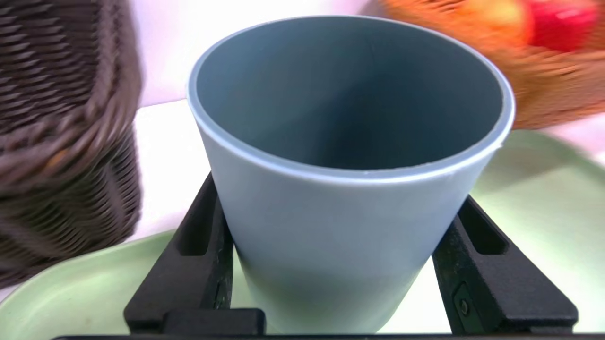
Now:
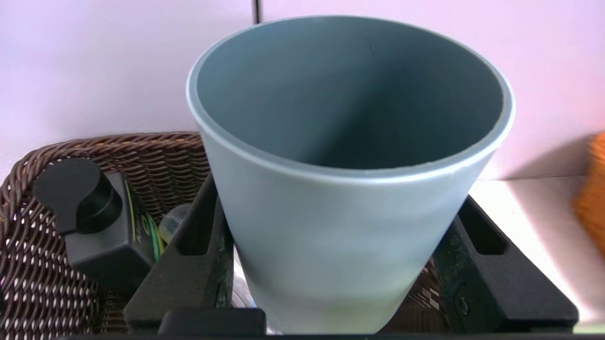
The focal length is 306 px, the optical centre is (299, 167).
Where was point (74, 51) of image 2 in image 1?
out of view
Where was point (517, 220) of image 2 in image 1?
hidden
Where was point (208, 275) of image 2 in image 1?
on the gripper
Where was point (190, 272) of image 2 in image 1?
on the gripper
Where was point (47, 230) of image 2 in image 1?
out of view
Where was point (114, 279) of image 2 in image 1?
out of view
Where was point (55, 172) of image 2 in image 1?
out of view
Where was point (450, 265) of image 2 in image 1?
on the gripper
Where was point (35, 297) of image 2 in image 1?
out of view
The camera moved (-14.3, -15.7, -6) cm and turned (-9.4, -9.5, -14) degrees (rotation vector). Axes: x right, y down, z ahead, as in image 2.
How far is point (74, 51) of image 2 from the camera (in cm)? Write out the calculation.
In image 1: out of view, so can't triangulate
Depth by eye ≈ 21.5 cm
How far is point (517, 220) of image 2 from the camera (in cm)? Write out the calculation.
In image 1: hidden, so can't triangulate
Depth by eye ≈ 34.3 cm
